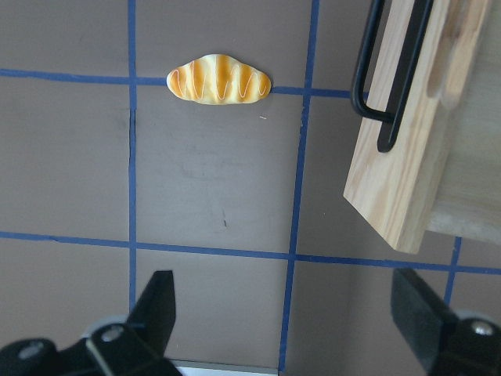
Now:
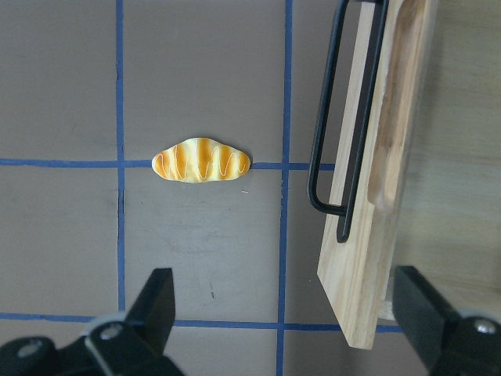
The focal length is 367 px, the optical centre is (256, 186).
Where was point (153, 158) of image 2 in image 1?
[168, 75]
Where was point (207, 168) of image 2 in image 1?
[226, 87]
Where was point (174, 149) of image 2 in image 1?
[191, 65]
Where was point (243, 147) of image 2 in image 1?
[263, 68]
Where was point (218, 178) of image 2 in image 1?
[236, 99]
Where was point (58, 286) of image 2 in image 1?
[67, 207]
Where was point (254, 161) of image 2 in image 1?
[275, 85]
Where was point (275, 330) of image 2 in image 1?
[285, 261]
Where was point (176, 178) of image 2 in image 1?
[192, 97]
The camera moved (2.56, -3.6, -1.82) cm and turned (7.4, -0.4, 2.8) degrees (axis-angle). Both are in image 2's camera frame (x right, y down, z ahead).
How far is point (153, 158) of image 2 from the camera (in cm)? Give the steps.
Match in image 1: (168, 75)
Lens distortion: small
Corrected for the turn = (168, 75) rotated by (-7.4, 0.4, -2.8) degrees = (169, 129)
Shift in y = 129 - 158 = -29 px
Pixels from centre = 129 - 186 = -57 px
Depth = (focal length × move down - pixels from centre × move ahead) / shift = (367 × (-3.6) - (-57) × (-1.82)) / (-29) = (-1321.2 - 103.74) / (-29) = -1424.94 / (-29) = 49.1 cm
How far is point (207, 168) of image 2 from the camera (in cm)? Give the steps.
Match in image 1: (226, 87)
Lens distortion: small
Corrected for the turn = (226, 87) rotated by (-7.4, 0.4, -2.8) degrees = (226, 138)
Shift in y = 138 - 168 = -30 px
Pixels from centre = 138 - 186 = -48 px
Depth = (focal length × move down - pixels from centre × move ahead) / shift = (367 × (-3.6) - (-48) × (-1.82)) / (-30) = (-1321.2 - 87.36) / (-30) = -1408.56 / (-30) = 47.0 cm
